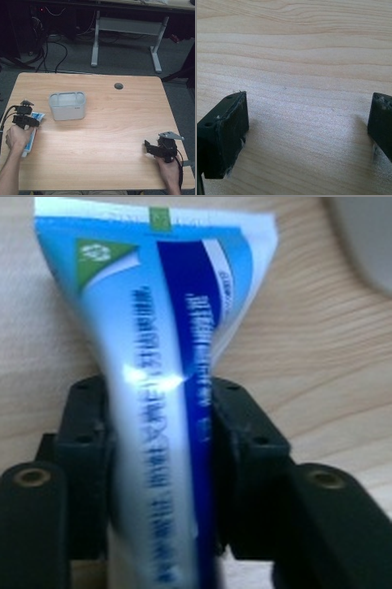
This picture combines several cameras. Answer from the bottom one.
- i need the depth for pixel (185, 496)
No need to be exact. Reply in plain English.
- Looks like 8 cm.
- Does pixel (191, 514) or pixel (73, 380) sit farther from the camera? Reply in plain English.
- The more distant is pixel (73, 380).
- How much distance separates the camera from the tube at (168, 349)? No need to be exact. Reply in plain English.
- 8 cm or so.
- Depth of pixel (327, 238) from the viewer? No need to be exact. Reply in plain English.
- 14 cm, roughly.
- The tube at (168, 349) from pixel (26, 485), distance? No need to be exact. Reply in plain English.
- Approximately 4 cm.
- Q: distance between pixel (171, 361) and pixel (270, 469)? No need to be exact. Reply in plain English.
- ~3 cm
- Estimate how far from the lens pixel (26, 485) is. No need to be exact. Reply in plain English.
- Roughly 7 cm from the viewpoint.
